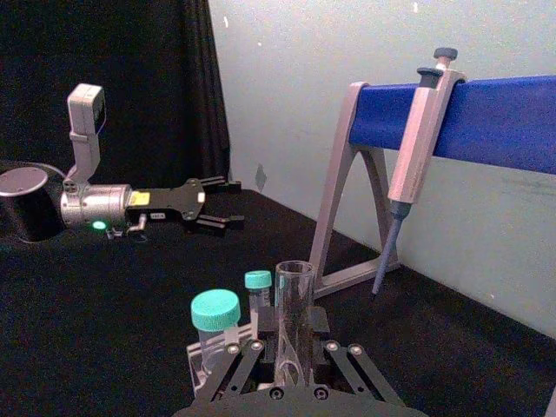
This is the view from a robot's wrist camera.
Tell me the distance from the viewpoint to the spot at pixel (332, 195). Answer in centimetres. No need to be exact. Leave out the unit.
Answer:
43
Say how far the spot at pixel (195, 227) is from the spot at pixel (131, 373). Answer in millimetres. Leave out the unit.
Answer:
178
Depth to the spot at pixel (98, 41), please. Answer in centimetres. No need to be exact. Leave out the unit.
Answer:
88
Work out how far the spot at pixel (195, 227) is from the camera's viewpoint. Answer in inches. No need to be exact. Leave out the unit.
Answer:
17
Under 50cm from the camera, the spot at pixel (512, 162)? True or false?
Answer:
True
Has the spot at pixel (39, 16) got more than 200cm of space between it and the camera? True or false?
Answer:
False
